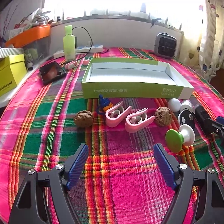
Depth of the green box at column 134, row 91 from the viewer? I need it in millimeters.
Estimated at 191 mm.
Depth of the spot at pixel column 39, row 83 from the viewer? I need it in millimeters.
Estimated at 258 mm.
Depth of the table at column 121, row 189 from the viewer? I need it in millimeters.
Estimated at 94 mm.
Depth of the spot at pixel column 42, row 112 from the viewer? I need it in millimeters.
Estimated at 176 mm.
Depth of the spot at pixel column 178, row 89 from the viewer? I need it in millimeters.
Estimated at 185 mm.
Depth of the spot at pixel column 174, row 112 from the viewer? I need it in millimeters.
Estimated at 177 mm.
